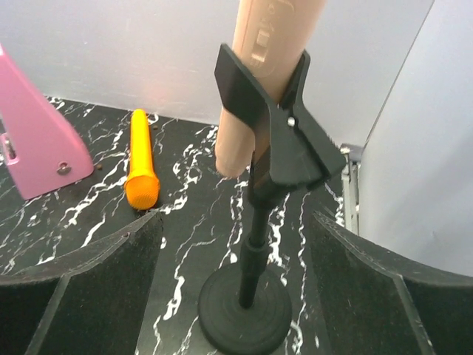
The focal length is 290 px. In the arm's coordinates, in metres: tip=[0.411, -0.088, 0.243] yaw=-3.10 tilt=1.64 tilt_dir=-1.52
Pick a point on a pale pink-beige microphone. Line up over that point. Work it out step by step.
Pale pink-beige microphone: pixel (275, 29)
Spot straight below the gripper: (222, 342)
Error right in the picture ≈ 0.013 m
Error up in the picture ≈ 0.037 m
Picture right, in the arm's axes = (cos(yaw), sin(yaw)) = (cos(-3.10), sin(-3.10)) = (-0.999, -0.042)
Picture up, in the arm's axes = (-sin(yaw), cos(yaw)) = (0.042, -0.999)
Move = error right · picture right + error up · picture up = 0.013 · (-0.999, -0.042) + 0.037 · (0.042, -0.999) = (-0.011, -0.038) m
New position = tip + move = (0.411, -0.088) + (-0.011, -0.038) = (0.400, -0.126) m
Distance to move = √((-0.011)² + (-0.038)²) = 0.040 m
Lined up before the move (within 0.02 m)? 0.040 ≥ 0.02, so no
